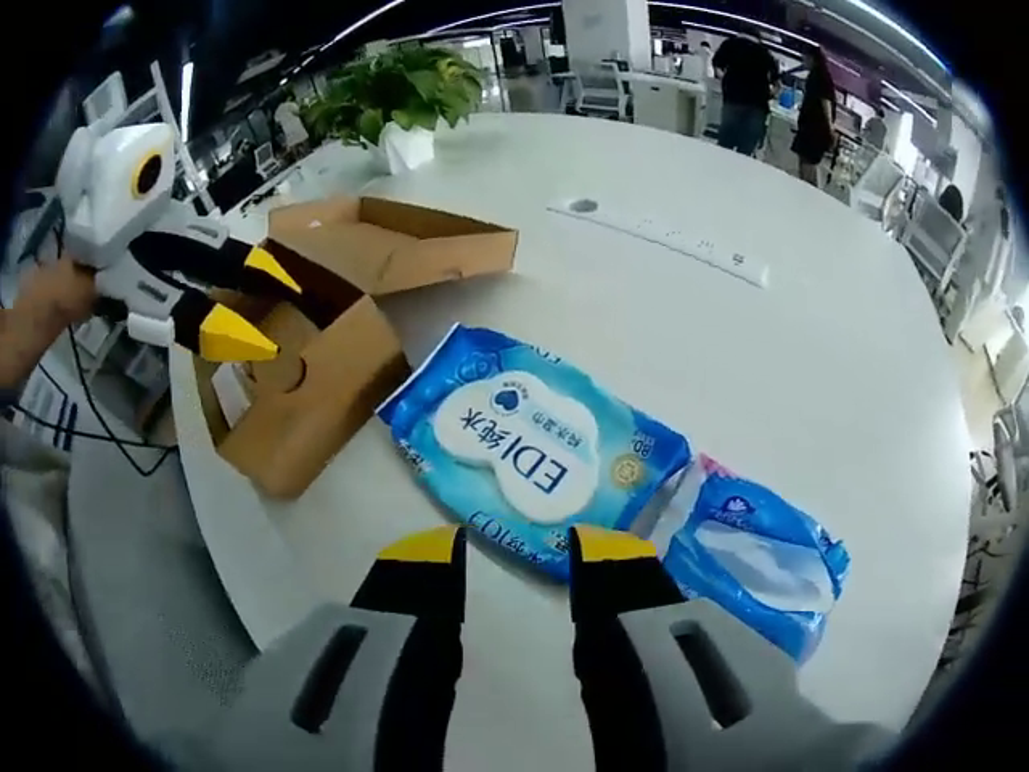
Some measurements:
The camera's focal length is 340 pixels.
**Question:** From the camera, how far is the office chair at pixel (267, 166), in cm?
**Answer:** 333

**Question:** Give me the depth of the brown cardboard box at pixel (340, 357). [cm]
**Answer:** 21

